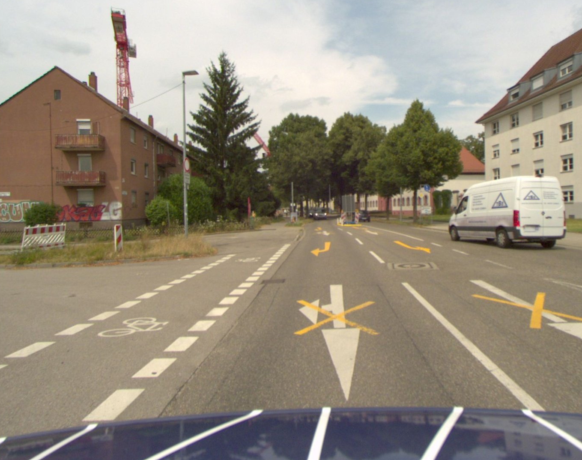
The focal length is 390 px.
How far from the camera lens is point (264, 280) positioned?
9707mm

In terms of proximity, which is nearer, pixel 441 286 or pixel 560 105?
pixel 441 286

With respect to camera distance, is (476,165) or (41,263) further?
(476,165)

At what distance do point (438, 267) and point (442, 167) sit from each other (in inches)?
967

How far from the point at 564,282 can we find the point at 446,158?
26.2 metres

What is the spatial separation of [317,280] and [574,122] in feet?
109

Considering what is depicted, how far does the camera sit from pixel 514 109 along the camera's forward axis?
3811 cm

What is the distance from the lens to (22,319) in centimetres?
726

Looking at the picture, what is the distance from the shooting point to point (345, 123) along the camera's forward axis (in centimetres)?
6112

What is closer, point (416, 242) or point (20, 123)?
point (416, 242)

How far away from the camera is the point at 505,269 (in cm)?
966

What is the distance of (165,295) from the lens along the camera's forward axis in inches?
337

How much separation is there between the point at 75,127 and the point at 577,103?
40.8m

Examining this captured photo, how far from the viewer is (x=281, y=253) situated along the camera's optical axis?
1535cm

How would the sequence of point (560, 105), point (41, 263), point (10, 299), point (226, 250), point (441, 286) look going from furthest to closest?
point (560, 105), point (226, 250), point (41, 263), point (10, 299), point (441, 286)

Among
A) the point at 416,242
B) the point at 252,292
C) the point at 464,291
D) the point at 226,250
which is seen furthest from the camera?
the point at 416,242

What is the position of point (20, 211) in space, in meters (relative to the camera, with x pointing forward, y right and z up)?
(32.42, -20.76, 1.48)

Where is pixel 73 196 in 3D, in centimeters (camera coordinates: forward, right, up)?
(3244, -1687, 270)

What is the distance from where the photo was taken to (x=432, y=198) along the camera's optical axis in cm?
6209

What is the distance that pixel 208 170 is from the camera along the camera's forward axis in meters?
38.3

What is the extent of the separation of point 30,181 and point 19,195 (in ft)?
4.40

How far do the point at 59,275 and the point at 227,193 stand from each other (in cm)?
3044

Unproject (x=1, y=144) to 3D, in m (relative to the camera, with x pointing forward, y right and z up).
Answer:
(32.06, -22.02, 6.61)
